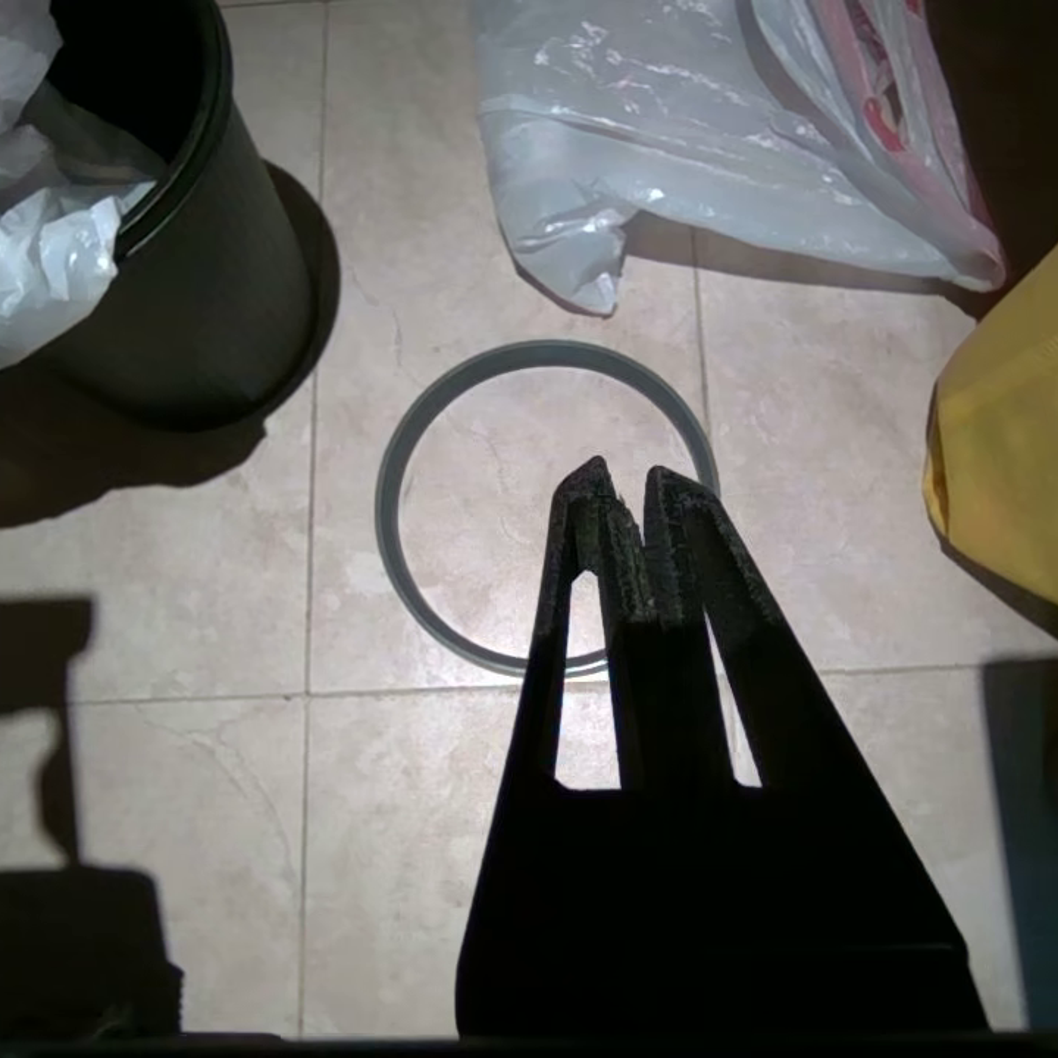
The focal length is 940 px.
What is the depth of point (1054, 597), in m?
0.599
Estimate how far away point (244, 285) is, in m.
0.594
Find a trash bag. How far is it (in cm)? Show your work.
Pixel: (748, 119)
Edge pixels: (488, 159), (957, 130)
Apparent size = √((957 - 488)² + (159 - 130)²) = 470 px
Actual size ≈ 33.9 cm
Depth = focal length · actual size / apparent size = 940 · 33.9 / 470 = 67.8 cm
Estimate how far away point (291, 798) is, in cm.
65.1
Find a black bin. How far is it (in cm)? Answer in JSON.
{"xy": [187, 350], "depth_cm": 59.4}
